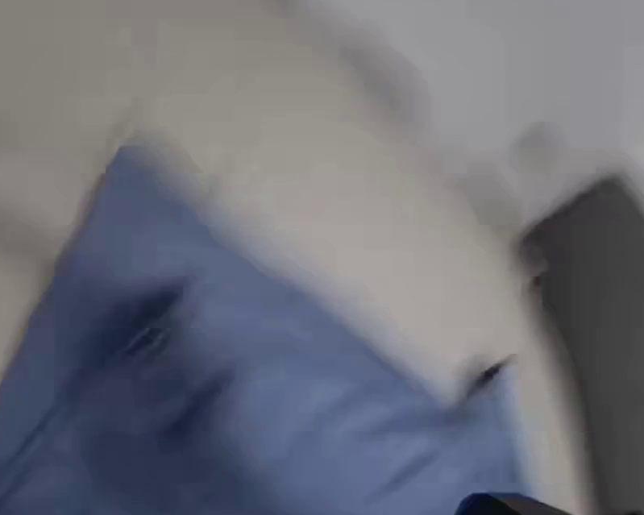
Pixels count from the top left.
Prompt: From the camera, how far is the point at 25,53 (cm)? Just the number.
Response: 24.9

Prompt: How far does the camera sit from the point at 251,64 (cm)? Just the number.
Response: 57.9

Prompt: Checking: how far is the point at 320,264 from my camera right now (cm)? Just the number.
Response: 44.9

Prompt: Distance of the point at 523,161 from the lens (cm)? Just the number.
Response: 142.1

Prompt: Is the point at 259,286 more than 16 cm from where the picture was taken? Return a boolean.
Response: true

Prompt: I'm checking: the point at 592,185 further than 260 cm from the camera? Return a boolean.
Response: false

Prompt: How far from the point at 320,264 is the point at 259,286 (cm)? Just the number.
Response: 12.6

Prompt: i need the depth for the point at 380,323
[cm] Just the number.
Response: 50.6

